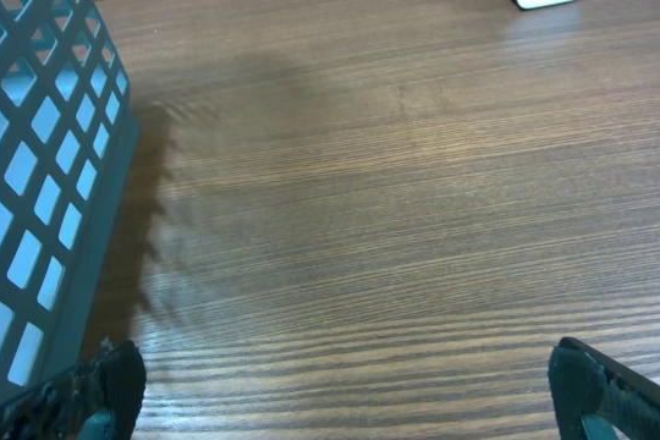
Prompt: The gripper needs to line up with the basket at column 31, row 220; what side-to-side move does that take, in millimeters?
Response: left: 155

Prompt: how far do the fingers have to go forward to get to the basket at column 31, row 220
(Unit: millimeters)
Response: 101

